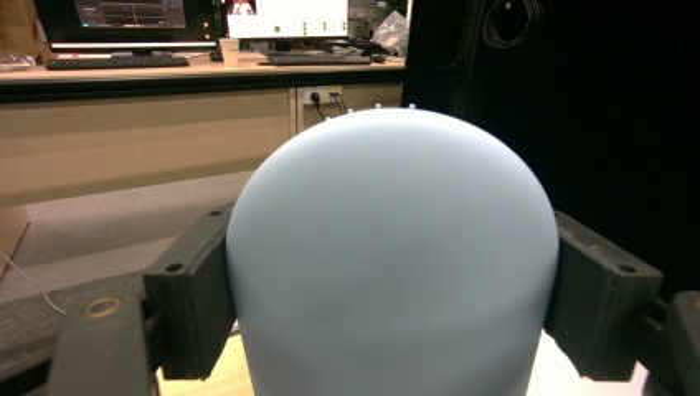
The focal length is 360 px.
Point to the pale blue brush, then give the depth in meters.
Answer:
(388,254), 0.071 meters

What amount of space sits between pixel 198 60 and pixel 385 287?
1.688 meters

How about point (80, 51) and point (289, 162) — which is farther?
point (80, 51)

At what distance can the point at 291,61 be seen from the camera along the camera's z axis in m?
1.477

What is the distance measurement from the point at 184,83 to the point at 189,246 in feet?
2.960

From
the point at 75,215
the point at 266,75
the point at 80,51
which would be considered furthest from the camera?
the point at 75,215

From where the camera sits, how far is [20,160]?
118.8 centimetres

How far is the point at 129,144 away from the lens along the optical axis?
4.323 feet

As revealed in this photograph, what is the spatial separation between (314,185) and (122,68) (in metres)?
1.481

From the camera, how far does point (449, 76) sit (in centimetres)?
123.6

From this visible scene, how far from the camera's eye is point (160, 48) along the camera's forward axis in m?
1.520

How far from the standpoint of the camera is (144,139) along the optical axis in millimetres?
1334

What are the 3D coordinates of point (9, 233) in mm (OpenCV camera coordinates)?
(-1462, 150, 1524)

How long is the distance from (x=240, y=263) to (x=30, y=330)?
5.137ft

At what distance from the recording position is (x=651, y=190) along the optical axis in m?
0.887

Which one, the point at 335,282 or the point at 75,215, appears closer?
the point at 335,282

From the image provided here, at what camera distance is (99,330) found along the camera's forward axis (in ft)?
0.188

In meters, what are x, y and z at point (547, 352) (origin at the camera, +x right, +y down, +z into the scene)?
(0.199, 0.156, 0.360)
